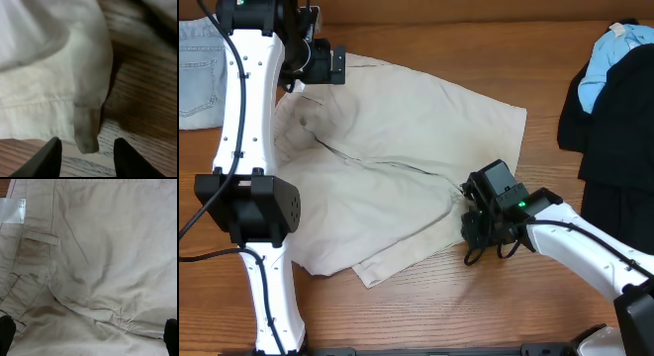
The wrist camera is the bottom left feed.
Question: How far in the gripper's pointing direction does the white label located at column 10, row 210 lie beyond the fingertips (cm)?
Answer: I'd say 18 cm.

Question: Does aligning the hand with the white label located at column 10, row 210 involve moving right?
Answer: No

